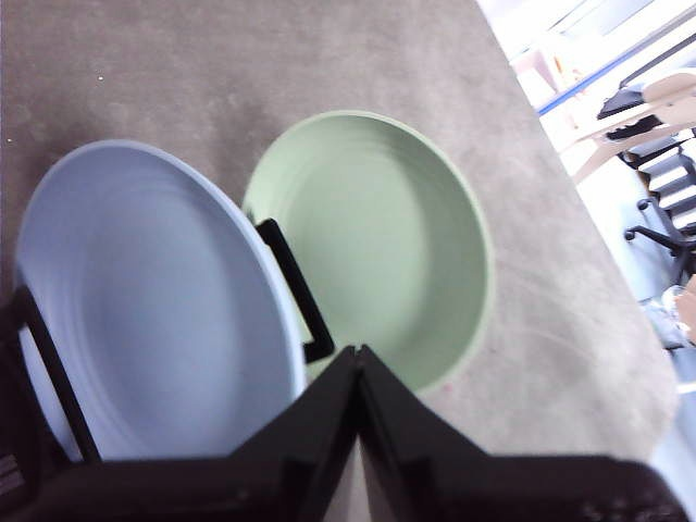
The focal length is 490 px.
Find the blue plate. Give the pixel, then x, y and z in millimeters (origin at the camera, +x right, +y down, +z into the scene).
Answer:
[141, 305], at (-115, 23, 267)

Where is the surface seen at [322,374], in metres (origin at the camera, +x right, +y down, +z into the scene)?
(-0.008, 0.025, 0.110)

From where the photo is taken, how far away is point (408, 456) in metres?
0.077

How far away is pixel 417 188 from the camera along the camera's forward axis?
1.036 ft

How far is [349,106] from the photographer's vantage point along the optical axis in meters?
0.557

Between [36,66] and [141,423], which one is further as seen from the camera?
[36,66]

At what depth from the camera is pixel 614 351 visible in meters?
0.703

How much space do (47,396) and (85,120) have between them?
209 mm

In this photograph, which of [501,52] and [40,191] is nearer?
[40,191]

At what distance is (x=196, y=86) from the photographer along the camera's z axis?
1.474 feet

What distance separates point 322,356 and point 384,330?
47 millimetres

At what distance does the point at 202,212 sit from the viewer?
0.229m

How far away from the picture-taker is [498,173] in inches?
27.10

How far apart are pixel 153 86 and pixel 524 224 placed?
19.27 inches

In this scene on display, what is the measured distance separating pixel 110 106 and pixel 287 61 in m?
0.200

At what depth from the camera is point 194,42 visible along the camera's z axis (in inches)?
18.32

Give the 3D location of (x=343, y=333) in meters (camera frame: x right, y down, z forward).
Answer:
(-0.010, 0.053, 0.366)
